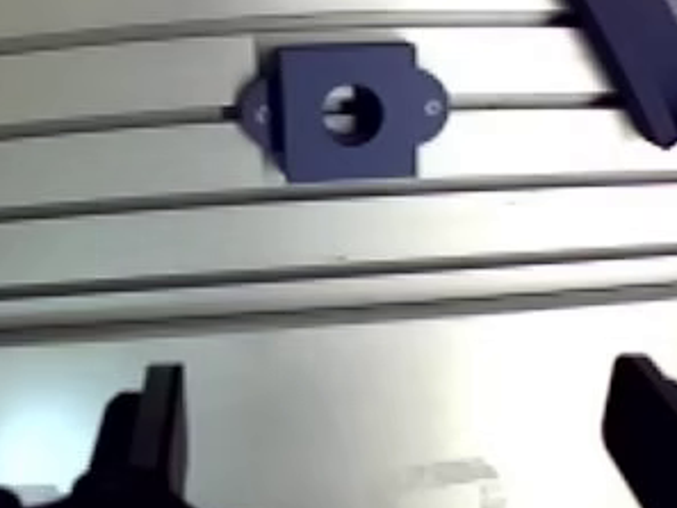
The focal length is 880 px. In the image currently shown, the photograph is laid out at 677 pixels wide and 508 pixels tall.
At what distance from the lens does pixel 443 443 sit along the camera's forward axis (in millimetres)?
573

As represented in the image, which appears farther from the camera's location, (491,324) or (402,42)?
(491,324)

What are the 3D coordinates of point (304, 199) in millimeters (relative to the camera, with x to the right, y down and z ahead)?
(-20, -32, 517)

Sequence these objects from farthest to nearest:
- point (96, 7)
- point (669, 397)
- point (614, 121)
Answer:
point (614, 121) → point (96, 7) → point (669, 397)

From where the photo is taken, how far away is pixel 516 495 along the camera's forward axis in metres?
0.60

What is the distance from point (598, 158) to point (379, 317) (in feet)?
0.56

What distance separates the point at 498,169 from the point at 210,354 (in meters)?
0.21

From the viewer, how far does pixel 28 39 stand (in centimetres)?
46.8

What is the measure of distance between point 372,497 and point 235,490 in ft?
0.30

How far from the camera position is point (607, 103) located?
52.6 centimetres

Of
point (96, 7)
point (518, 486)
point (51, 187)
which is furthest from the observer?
point (518, 486)

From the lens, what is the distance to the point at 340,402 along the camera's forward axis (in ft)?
1.80

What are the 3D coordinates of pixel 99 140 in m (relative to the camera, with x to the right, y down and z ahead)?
(-0.136, -0.066, 0.486)

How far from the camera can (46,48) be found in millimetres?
468

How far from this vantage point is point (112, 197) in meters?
0.50

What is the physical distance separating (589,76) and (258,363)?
0.27m

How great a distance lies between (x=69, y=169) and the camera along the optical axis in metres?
0.49

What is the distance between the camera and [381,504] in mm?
582

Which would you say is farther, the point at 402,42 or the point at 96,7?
the point at 402,42

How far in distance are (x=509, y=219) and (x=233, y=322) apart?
181mm

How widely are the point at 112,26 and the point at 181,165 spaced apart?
0.09 meters

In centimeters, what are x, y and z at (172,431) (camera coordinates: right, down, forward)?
(-2.8, 3.0, 14.3)
